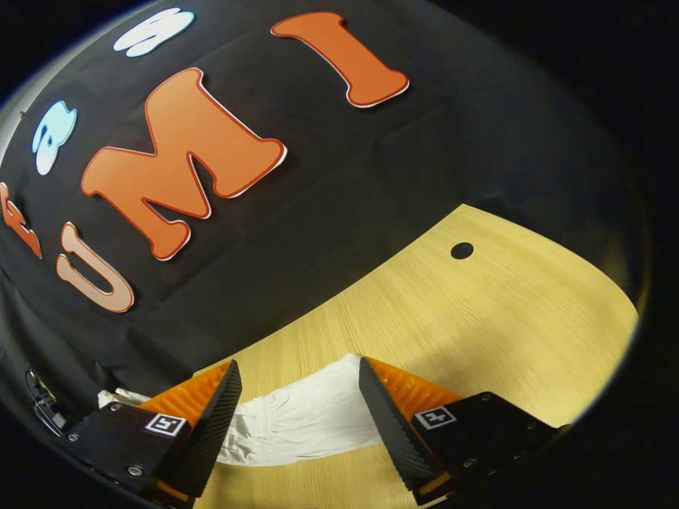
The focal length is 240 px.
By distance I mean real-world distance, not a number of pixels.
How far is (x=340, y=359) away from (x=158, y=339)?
572mm

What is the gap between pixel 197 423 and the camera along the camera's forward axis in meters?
0.06

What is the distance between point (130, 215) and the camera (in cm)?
33.2

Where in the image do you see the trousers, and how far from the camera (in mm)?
[298,422], 344 mm

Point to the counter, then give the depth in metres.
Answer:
(482,315), 0.360 metres

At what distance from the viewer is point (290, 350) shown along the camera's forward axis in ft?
1.90

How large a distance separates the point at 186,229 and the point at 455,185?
63.5cm

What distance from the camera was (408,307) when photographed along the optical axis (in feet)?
1.60

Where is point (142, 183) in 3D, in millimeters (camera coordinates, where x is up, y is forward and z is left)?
(160, 309, 358)

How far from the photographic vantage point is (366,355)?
442 millimetres

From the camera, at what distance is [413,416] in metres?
0.07

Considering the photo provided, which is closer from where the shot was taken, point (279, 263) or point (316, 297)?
point (279, 263)

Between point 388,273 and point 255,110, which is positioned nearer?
point 255,110

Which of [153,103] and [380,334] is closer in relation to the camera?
[153,103]

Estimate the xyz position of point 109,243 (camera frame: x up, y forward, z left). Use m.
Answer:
(0.036, 0.341, 0.509)

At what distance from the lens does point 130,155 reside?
26.8 cm

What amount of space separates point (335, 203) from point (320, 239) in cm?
9.4

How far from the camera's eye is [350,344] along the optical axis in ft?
1.61

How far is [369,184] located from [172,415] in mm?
490
